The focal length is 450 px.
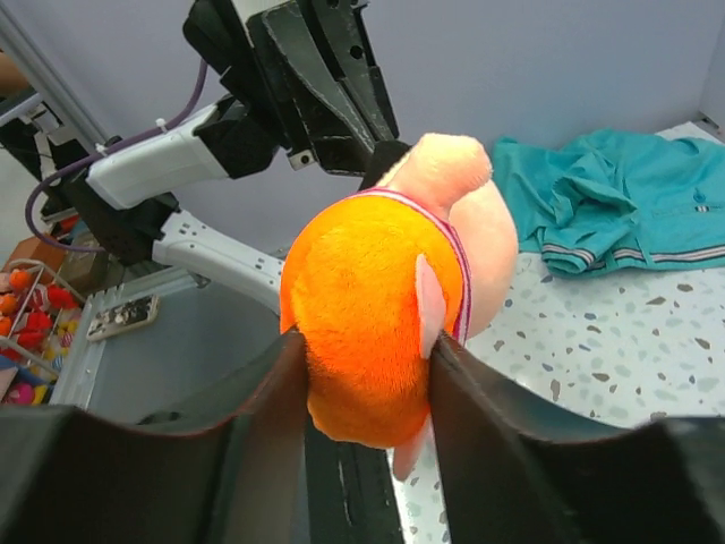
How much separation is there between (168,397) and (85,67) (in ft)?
1.695

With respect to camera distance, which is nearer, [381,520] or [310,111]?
[310,111]

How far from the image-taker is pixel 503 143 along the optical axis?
0.823 m

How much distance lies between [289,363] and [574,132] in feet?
2.968

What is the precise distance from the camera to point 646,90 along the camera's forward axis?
81.7cm

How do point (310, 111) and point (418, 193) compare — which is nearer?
point (418, 193)

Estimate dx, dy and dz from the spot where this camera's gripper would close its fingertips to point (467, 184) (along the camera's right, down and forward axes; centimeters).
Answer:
(3.5, -5.1, 0.6)

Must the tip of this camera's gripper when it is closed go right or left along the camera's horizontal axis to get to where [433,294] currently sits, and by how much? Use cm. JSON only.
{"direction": "right", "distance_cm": 1.9}

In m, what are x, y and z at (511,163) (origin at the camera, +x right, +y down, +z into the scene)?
(0.247, -0.203, 0.784)

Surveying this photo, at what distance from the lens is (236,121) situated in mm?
377

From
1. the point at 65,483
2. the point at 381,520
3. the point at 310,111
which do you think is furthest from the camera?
the point at 381,520

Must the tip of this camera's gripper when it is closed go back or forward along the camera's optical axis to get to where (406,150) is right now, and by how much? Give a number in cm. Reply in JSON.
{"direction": "forward", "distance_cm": 6.2}

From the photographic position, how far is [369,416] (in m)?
0.128

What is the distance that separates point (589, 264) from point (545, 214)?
6.00 inches

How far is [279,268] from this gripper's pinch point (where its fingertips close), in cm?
46.3

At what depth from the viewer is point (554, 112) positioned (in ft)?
2.688

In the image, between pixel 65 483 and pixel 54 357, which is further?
pixel 54 357

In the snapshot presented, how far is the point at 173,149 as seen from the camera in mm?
424

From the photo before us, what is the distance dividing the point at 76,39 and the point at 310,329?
705 mm

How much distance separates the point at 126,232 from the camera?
20.64 inches

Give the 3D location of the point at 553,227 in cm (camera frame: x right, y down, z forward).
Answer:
(29.2, -8.3, 71.3)

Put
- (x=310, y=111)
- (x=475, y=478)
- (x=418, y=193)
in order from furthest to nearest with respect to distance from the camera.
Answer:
(x=310, y=111), (x=418, y=193), (x=475, y=478)

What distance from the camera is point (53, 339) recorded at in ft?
6.481

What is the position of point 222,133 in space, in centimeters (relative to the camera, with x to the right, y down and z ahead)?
(-13.1, -12.8, 39.0)

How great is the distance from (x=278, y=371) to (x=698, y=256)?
72.4 centimetres

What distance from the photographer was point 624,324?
606 mm

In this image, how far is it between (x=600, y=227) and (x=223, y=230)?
66.9cm
